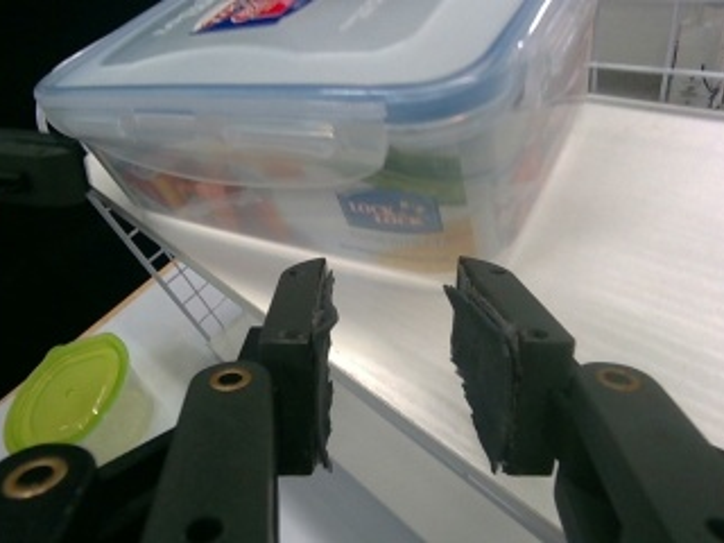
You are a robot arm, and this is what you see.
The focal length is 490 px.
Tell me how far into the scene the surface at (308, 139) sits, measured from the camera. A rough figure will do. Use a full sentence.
The z-distance from the camera to the surface at (308, 139) is 109 mm.
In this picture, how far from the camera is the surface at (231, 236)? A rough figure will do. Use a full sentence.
The range from the camera to the surface at (231, 236) is 199 mm.
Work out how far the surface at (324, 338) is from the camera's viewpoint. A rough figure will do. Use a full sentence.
The surface at (324, 338) has a depth from the camera of 87 mm.
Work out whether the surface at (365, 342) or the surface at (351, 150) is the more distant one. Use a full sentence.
Given the surface at (365, 342) and the surface at (351, 150), the farther one from the lens is the surface at (365, 342).
